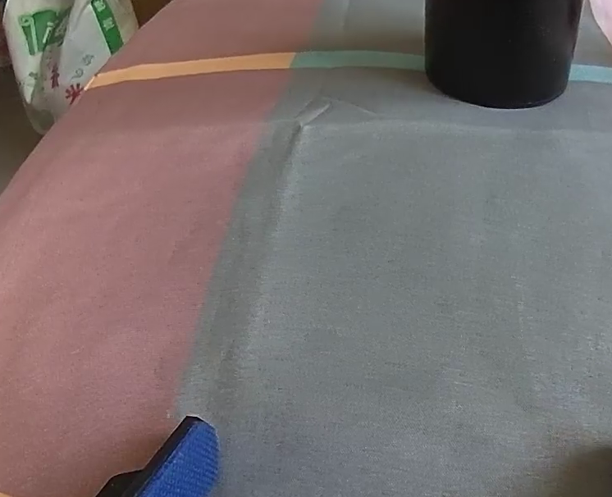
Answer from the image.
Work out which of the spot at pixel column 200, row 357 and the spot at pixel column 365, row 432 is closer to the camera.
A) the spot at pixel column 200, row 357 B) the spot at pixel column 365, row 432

B

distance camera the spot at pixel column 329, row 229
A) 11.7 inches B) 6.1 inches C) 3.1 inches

B

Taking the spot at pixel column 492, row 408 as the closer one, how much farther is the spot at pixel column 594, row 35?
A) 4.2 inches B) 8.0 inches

A

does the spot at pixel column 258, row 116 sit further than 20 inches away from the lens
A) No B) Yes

A

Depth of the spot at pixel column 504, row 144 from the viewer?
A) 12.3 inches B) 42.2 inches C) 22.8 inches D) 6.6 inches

D

